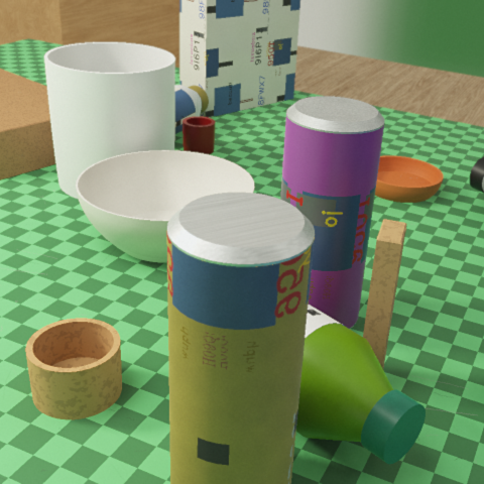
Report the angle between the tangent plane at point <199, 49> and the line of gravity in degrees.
0
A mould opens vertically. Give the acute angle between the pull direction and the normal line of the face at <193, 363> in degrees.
90
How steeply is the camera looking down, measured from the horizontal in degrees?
28
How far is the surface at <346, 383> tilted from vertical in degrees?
48
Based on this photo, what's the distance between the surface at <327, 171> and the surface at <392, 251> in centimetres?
5.9
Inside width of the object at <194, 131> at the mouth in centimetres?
2.4
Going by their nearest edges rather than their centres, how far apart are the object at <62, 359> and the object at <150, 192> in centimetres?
9.0
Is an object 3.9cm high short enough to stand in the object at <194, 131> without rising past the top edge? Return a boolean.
False
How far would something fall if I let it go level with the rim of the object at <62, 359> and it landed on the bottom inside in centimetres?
2.3
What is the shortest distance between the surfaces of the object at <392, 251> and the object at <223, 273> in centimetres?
6.6
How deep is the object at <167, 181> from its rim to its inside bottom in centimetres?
4.1
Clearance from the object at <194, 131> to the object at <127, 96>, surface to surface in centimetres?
1.8
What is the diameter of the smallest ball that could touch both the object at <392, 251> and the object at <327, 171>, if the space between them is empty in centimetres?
2.7
